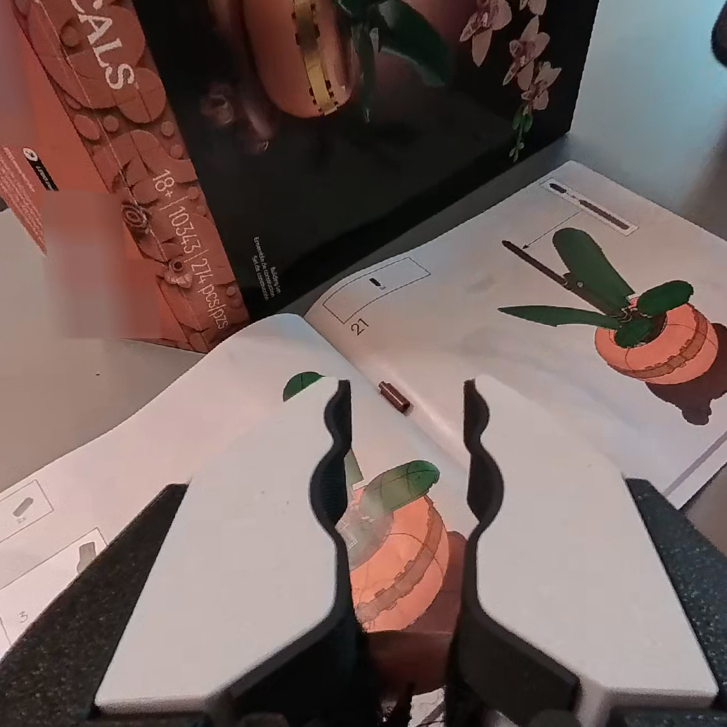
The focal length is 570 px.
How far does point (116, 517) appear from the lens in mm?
220

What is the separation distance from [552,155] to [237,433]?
0.829 feet

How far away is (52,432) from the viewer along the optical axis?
250 millimetres

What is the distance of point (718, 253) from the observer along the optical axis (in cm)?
28.2

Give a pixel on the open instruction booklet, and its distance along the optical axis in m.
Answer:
(470, 330), 0.261 m

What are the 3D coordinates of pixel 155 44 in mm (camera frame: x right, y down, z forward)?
(-61, -93, 186)

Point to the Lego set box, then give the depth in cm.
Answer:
(317,24), 21.4 cm

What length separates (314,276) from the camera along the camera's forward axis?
0.946 feet

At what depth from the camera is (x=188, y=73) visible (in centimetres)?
19.6

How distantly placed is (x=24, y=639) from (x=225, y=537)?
2.6cm

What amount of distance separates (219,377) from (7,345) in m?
0.112

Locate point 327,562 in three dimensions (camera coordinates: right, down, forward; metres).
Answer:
(-0.005, 0.028, 0.077)

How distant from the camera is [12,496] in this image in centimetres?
23.1

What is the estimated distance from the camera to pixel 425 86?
10.35 inches

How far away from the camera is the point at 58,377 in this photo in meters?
0.269
